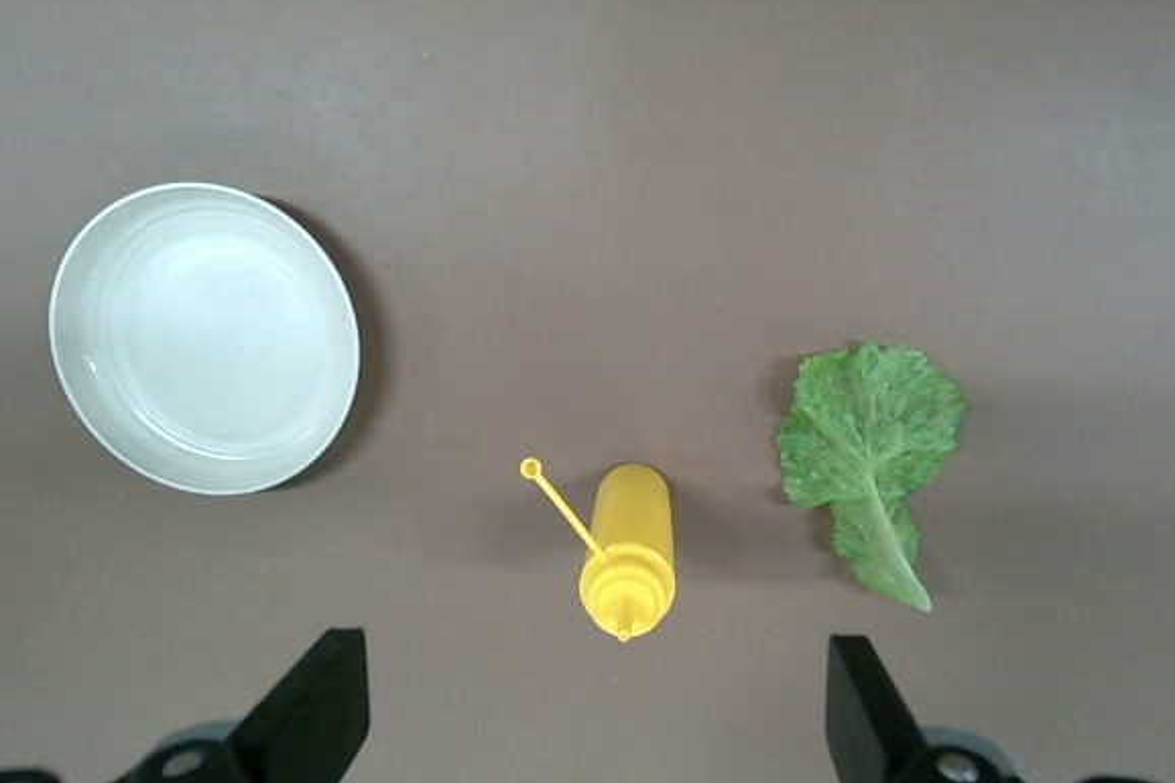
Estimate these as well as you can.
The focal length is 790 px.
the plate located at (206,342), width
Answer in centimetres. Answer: 20.1 cm
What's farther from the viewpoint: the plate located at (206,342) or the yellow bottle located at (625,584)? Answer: the plate
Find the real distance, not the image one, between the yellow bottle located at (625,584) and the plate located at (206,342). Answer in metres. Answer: 0.335 m
